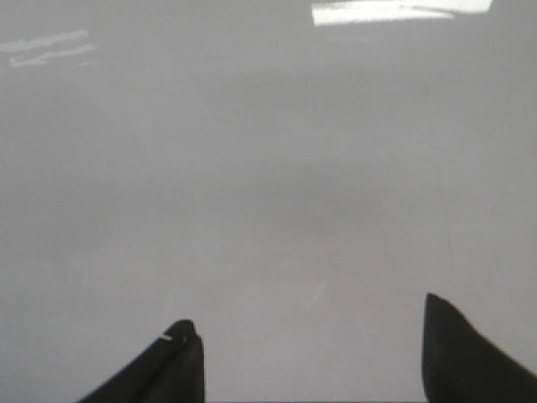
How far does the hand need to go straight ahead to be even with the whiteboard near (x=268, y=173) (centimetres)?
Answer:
24.2 centimetres
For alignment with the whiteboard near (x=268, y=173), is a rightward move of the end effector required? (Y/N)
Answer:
N
